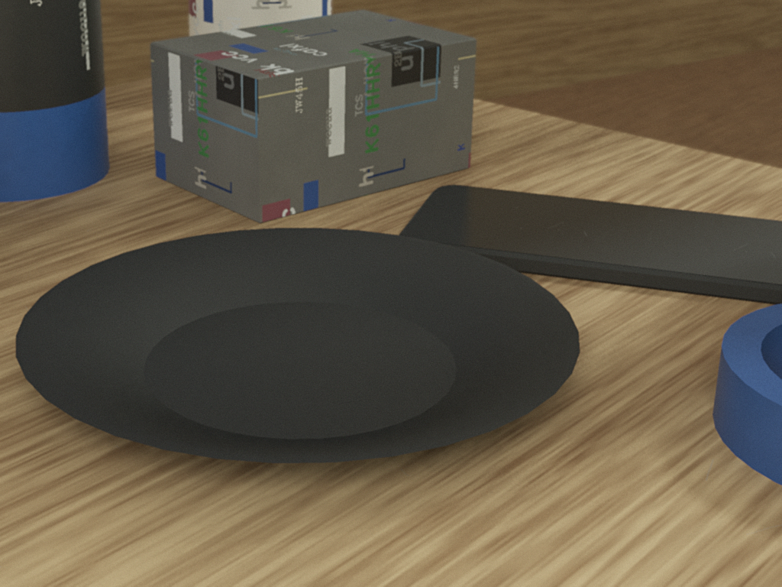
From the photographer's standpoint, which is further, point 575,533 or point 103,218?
point 103,218

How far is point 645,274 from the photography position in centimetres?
52.8

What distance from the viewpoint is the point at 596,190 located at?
0.639m

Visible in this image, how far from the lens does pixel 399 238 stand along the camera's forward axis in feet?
1.717

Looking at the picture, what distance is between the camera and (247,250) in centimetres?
51.8

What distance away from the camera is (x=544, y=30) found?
4379 millimetres

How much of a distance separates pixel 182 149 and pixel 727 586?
13.74 inches

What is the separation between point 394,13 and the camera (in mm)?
3997

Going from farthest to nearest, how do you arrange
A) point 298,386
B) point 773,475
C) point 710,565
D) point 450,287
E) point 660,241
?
point 660,241 > point 450,287 > point 298,386 > point 773,475 > point 710,565

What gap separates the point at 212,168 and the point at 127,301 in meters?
0.137

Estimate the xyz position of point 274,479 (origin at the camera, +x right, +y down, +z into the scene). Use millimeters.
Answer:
(-33, 53, 394)

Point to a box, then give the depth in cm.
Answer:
(311,111), 58.6 cm

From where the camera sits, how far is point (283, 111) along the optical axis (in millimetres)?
576

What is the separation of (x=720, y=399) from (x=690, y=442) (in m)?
0.017

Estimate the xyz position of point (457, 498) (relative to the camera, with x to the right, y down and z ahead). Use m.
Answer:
(0.018, 0.057, 0.387)

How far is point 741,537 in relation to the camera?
0.372 meters

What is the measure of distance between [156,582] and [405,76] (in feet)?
1.067

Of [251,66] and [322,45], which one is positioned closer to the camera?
[251,66]
